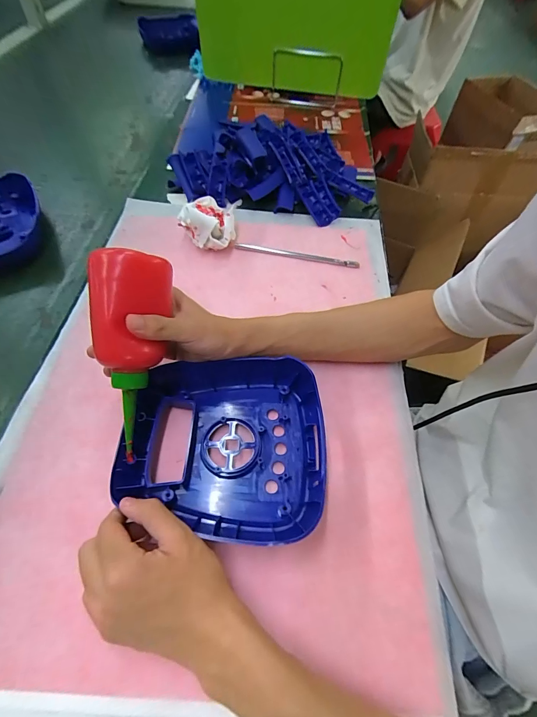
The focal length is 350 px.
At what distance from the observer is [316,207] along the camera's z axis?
545 millimetres

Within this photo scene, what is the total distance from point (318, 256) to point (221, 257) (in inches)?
5.45

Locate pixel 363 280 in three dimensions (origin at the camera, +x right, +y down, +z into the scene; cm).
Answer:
(13.2, -10.9, 48.4)

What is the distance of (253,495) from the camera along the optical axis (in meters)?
0.309

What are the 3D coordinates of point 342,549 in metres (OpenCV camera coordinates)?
(0.062, 0.161, 0.291)

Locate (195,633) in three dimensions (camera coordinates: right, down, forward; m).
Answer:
(-0.046, 0.174, 0.219)

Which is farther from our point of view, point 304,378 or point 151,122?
point 151,122

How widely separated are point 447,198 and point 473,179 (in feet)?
0.280

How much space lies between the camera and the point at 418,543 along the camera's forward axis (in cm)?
30.1

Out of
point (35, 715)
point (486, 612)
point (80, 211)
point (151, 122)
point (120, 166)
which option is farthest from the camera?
point (151, 122)

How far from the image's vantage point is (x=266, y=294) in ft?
1.503

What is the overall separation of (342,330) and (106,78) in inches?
40.39

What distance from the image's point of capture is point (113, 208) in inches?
22.16

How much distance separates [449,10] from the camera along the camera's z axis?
44.15 inches

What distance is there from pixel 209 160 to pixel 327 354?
40.8 centimetres

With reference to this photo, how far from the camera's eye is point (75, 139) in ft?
3.316

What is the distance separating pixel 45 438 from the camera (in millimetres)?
337

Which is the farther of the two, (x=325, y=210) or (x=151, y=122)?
(x=151, y=122)

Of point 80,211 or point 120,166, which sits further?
point 120,166

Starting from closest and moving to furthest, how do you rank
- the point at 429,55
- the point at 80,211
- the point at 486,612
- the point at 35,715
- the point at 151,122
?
the point at 35,715
the point at 486,612
the point at 80,211
the point at 151,122
the point at 429,55

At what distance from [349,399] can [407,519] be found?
0.405 ft

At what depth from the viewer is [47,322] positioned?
43.6 cm

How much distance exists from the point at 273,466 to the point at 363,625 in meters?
0.137
